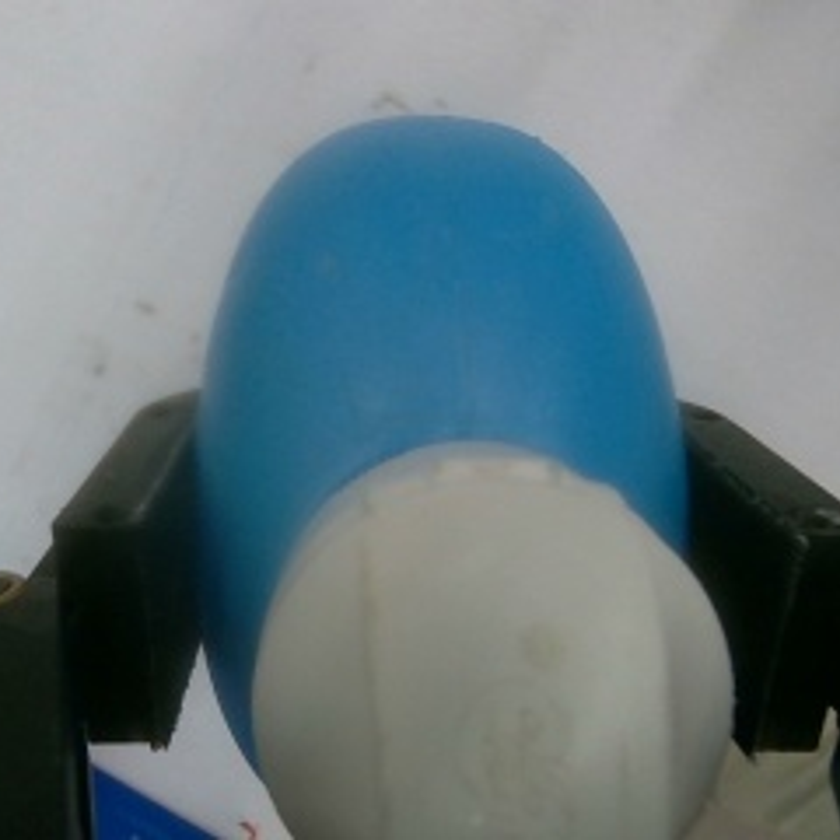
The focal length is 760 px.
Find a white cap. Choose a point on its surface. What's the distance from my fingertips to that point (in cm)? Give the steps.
Where the fingertips would meet: pixel (415, 470), depth ≈ 11.4 cm
White cap: pixel (491, 687), depth ≈ 5.4 cm
Ahead = object depth - fingertip depth = 5.4 - 11.4 = -6.0 cm
Right of the fingertips ≈ 0.0 cm
Down from the fingertips ≈ 1.2 cm
Total distance = √(ahead² + right² + down²) = √((-6.0)² + 0.0² + 1.2²) = 6.1 cm
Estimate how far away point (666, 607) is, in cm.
5.9
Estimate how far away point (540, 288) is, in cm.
8.4
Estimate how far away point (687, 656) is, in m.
0.061
